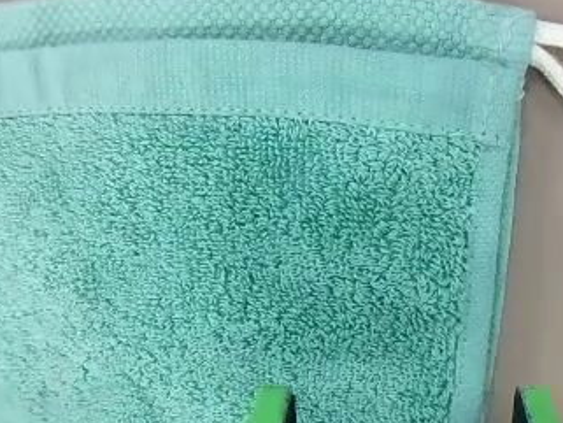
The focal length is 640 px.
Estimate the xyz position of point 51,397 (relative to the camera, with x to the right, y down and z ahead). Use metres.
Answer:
(-0.076, 0.058, 0.191)

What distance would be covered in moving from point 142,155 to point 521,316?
0.341ft

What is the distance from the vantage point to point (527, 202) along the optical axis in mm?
142

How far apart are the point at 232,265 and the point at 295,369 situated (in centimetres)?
3.2

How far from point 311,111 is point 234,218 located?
0.033m

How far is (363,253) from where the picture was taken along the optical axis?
14.9 centimetres

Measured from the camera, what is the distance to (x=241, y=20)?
0.146m

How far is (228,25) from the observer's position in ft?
0.481

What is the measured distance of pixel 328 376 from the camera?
0.163 meters

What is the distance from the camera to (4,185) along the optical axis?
0.173 metres

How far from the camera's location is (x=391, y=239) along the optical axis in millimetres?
146

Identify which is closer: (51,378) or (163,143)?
(163,143)

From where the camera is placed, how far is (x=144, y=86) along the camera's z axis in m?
0.154

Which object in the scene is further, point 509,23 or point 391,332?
point 391,332

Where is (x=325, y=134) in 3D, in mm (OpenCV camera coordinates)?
(10, -18, 144)

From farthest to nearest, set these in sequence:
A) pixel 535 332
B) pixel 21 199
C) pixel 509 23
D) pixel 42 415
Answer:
pixel 42 415, pixel 21 199, pixel 535 332, pixel 509 23

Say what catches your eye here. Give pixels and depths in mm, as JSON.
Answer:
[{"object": "sea-green towel", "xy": [156, 262], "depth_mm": 167}]
